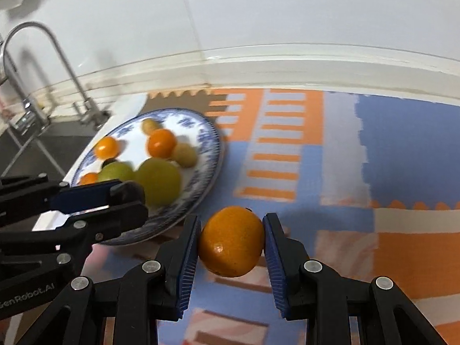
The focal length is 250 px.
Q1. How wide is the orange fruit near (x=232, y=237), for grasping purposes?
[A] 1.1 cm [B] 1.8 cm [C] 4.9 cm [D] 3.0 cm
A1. D

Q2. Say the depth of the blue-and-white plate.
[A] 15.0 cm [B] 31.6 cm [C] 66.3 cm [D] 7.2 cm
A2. B

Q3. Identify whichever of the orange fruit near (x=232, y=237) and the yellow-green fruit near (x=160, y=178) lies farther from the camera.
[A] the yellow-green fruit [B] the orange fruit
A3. A

